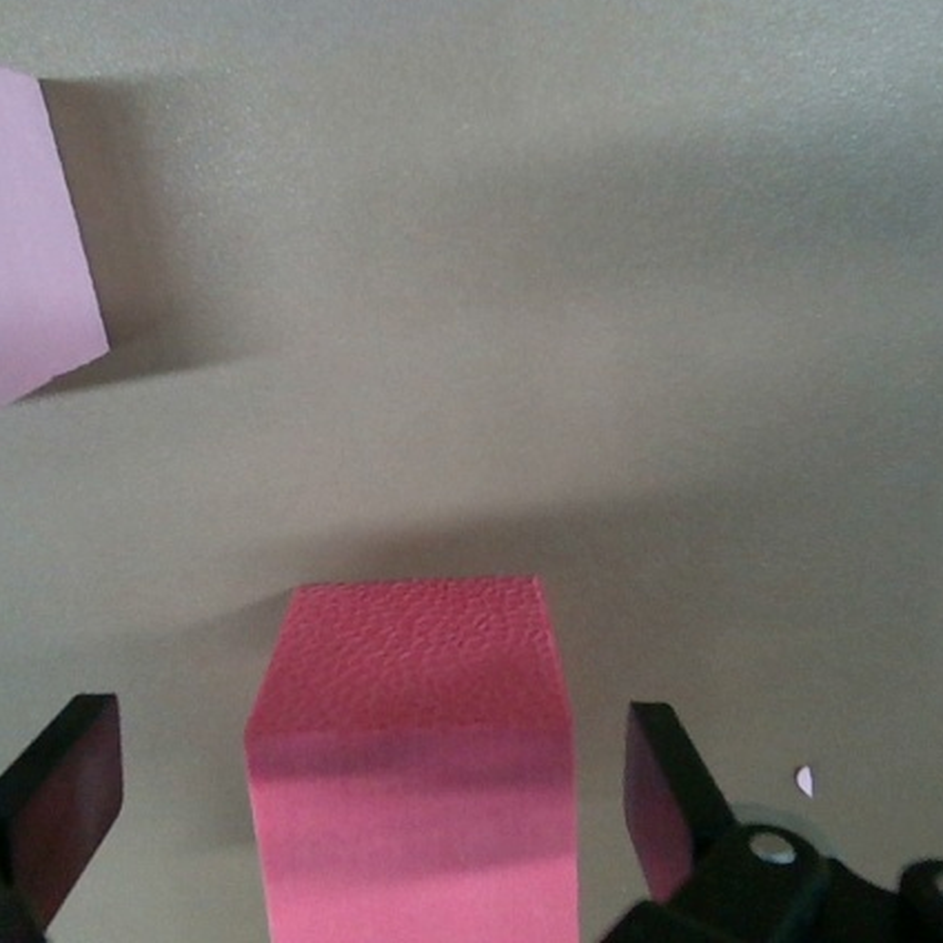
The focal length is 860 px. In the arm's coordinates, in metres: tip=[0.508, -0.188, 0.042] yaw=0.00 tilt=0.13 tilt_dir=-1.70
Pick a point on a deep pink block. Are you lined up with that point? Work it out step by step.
Deep pink block: at (411, 735)
Where the gripper would land: (374, 745)
Gap right in the picture ~ 0.008 m
Gap up in the picture ~ 0.014 m
Picture right, in the arm's axes = (cos(yaw), sin(yaw)) = (cos(0.00), sin(0.00)) = (1.000, 0.000)
Picture up, in the arm's axes = (-sin(yaw), cos(yaw)) = (0.000, 1.000)
Move = gap right * picture right + gap up * picture up = 0.008 * (1.000, 0.000) + 0.014 * (0.000, 1.000) = (0.008, 0.014) m
Target = tip + move = (0.508, -0.188) + (0.008, 0.014) = (0.516, -0.174) m
Distance to move = sqrt(0.008**2 + 0.014**2) = 0.016 m
Lined up (within 0.02 m)? 0.016 < 0.02, so yes
